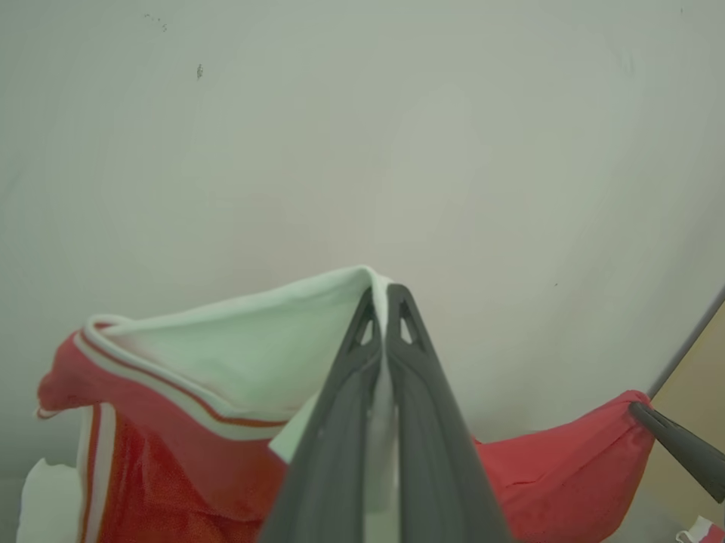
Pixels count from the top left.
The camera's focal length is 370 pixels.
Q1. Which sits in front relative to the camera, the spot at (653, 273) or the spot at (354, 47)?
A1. Pretty sure it's the spot at (354, 47).

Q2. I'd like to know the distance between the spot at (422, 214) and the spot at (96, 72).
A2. Looks like 11.7 inches.

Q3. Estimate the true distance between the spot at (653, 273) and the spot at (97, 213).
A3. Approximately 33.2 inches.

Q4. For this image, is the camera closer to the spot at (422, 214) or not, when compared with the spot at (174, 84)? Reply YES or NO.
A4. NO

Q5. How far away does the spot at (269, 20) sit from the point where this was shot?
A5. It's 10.8 inches away.

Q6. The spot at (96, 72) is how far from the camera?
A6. Its depth is about 9.5 inches.

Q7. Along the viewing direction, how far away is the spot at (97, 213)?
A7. That's 10.6 inches.

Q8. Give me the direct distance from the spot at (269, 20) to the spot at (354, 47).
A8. 2.7 inches

